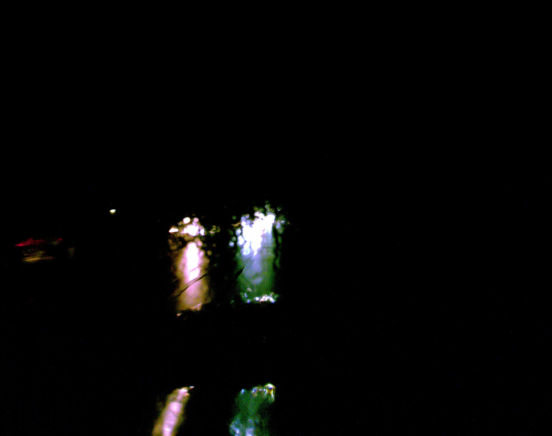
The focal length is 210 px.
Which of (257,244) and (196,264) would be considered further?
(257,244)

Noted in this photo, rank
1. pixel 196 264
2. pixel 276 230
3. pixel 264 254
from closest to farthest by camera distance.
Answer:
1. pixel 196 264
2. pixel 264 254
3. pixel 276 230

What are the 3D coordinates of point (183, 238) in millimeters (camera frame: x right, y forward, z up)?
(-7114, 15200, -1564)

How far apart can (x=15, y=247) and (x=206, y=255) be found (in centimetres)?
524

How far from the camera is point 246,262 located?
24.4 ft

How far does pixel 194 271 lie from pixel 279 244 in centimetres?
657

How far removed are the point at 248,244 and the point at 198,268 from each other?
6.58m

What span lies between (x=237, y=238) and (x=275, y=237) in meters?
3.13

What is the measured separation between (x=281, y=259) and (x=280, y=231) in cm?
1820

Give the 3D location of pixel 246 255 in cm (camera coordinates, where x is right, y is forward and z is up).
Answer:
(-143, 875, -161)

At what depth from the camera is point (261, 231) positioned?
25.2m

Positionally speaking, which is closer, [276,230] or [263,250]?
[263,250]

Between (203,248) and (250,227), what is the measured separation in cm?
1772

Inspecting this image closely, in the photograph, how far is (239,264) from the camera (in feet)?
23.2

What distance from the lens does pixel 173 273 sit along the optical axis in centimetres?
594

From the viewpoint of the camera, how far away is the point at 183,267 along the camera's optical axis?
6768 mm

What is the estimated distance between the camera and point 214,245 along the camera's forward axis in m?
11.8

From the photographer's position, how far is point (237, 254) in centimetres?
910

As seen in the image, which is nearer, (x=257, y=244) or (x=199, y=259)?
(x=199, y=259)

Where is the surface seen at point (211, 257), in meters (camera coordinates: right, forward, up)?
(-2.79, 8.43, -1.63)

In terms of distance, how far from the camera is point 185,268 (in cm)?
663

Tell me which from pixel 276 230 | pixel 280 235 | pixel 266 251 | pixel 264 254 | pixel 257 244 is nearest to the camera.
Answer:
pixel 264 254

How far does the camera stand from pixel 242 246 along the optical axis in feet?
39.5
